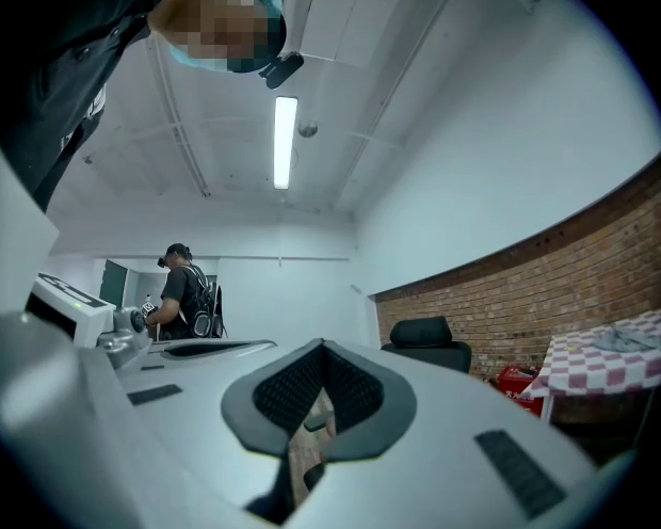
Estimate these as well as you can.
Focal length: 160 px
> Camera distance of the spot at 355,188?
2.444 m
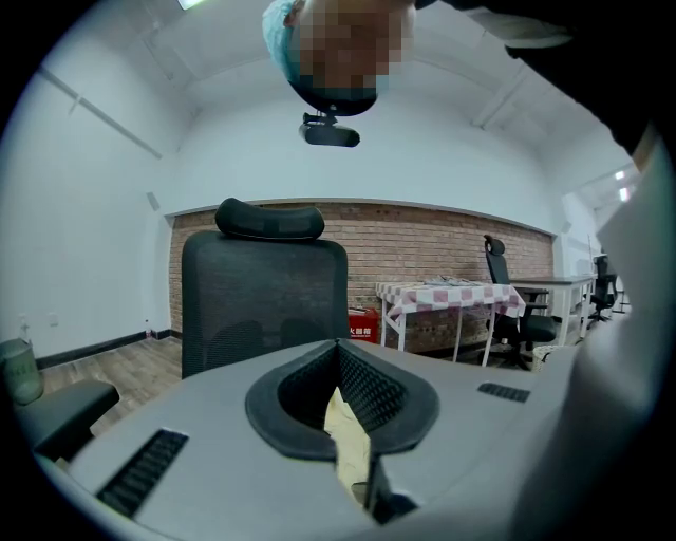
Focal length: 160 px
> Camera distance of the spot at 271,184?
1.152 m
